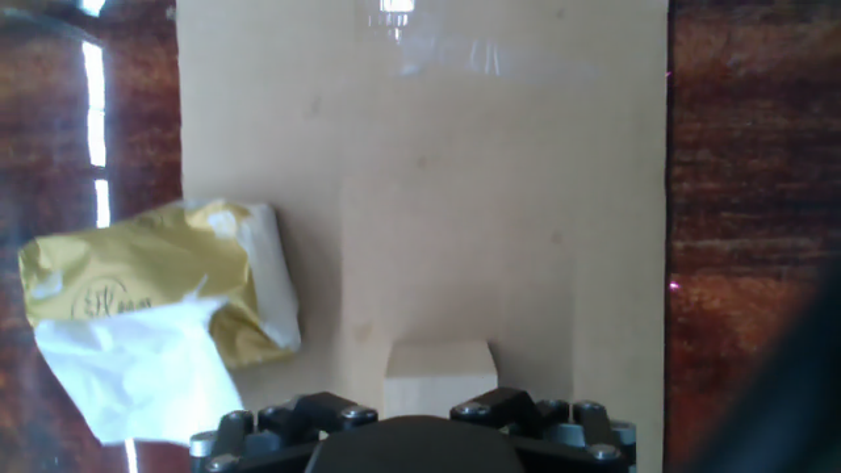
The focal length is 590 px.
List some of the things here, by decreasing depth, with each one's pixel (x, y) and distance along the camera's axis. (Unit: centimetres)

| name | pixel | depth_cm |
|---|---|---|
| gold tissue pack | [174, 252] | 32.1 |
| beige wooden block | [431, 379] | 31.5 |

